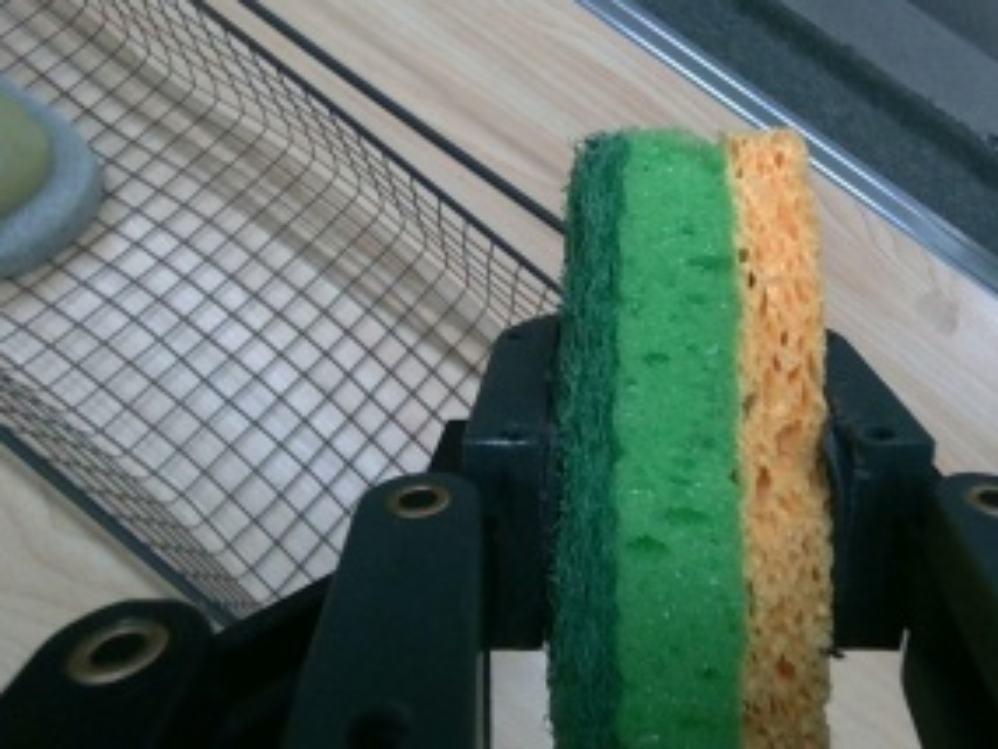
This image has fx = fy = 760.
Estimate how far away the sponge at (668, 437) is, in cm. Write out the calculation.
Actual size ≈ 2.7 cm
Endpoints: (562, 437), (821, 437)
Size in pixels = 821 - 562 = 259 px
Distance from the camera = focal length * actual size / size in pixels = 760 * 2.7 / 259 = 7.9 cm
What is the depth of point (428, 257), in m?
0.340
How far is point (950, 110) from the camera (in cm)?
133.0
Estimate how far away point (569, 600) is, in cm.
7.4
